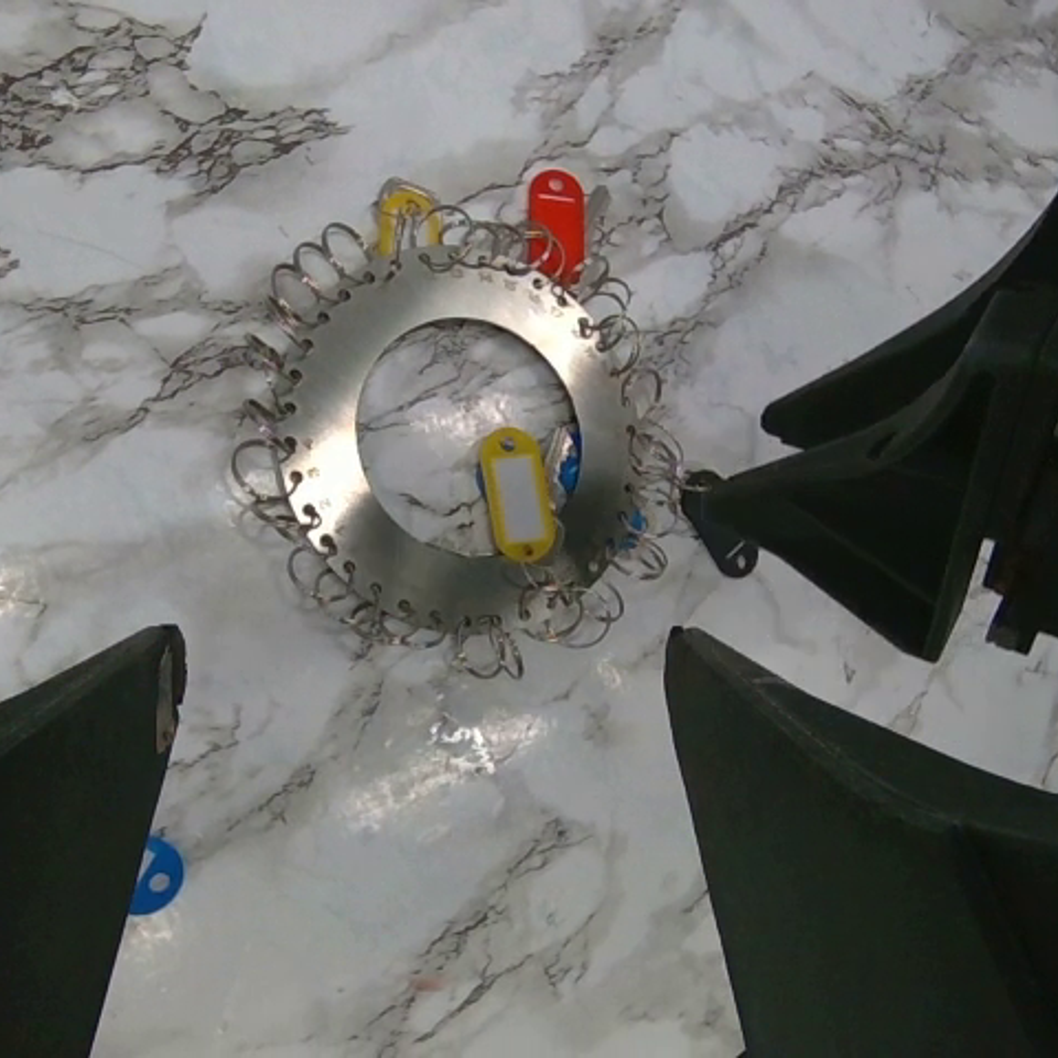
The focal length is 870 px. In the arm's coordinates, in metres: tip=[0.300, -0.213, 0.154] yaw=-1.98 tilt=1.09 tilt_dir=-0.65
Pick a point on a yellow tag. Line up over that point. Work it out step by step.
Yellow tag: pixel (512, 472)
Where the gripper would land: (261, 666)
Error right in the image ≈ 0.084 m
Error up in the image ≈ 0.068 m
Image right, in the arm's axes = (cos(yaw), sin(yaw)) = (cos(-1.98), sin(-1.98)) = (-0.398, -0.917)
Image up, in the arm's axes = (-sin(yaw), cos(yaw)) = (0.917, -0.398)
Move = error right × image right + error up × image up = 0.084 × (-0.398, -0.917) + 0.068 × (0.917, -0.398) = (0.029, -0.104) m
Target = tip + move = (0.300, -0.213) + (0.029, -0.104) = (0.329, -0.317) m
Distance to move = √(0.029² + (-0.104)²) = 0.108 m
Already lined up (within 0.02 m)? 0.108 ≥ 0.02, so no
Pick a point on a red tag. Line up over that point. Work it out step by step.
Red tag: pixel (556, 197)
Where the gripper would land: (261, 666)
Error right in the image ≈ 0.106 m
Error up in the image ≈ 0.181 m
Image right, in the arm's axes = (cos(yaw), sin(yaw)) = (cos(-1.98), sin(-1.98)) = (-0.398, -0.917)
Image up, in the arm's axes = (-sin(yaw), cos(yaw)) = (0.917, -0.398)
Move = error right × image right + error up × image up = 0.106 × (-0.398, -0.917) + 0.181 × (0.917, -0.398) = (0.124, -0.169) m
Target = tip + move = (0.300, -0.213) + (0.124, -0.169) = (0.424, -0.382) m
Distance to move = √(0.124² + (-0.169)²) = 0.210 m
Already lined up (within 0.02 m)? 0.210 ≥ 0.02, so no
